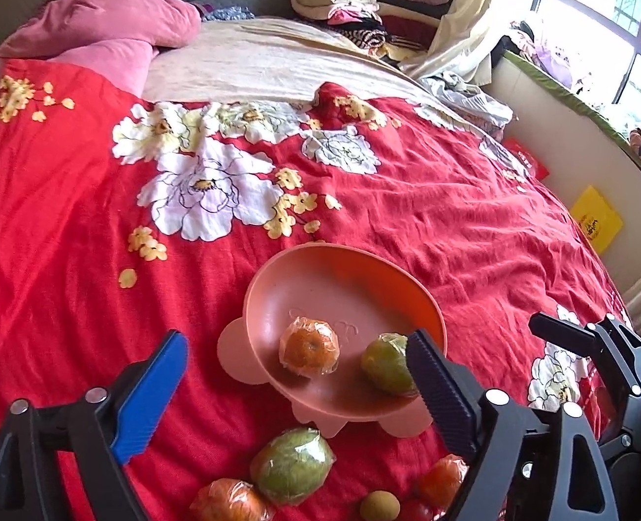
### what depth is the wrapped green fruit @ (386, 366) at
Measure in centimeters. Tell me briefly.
That's 19.2 cm.

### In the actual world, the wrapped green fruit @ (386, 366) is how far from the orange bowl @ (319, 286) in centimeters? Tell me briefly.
Roughly 8.8 cm.

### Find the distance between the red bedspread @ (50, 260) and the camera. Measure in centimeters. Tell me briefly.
About 20.1 cm.

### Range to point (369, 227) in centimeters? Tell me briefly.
I'd say 30.0 cm.

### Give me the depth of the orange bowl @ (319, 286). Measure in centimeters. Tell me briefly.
24.9 cm.

